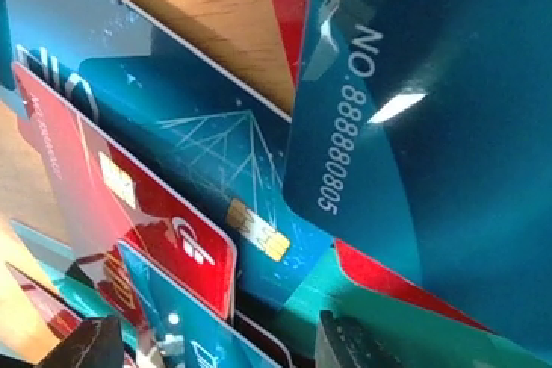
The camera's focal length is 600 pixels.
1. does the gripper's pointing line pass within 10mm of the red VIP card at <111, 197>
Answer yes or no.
No
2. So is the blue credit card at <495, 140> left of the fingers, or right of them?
right
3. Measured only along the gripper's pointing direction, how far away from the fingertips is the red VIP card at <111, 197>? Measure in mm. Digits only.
28
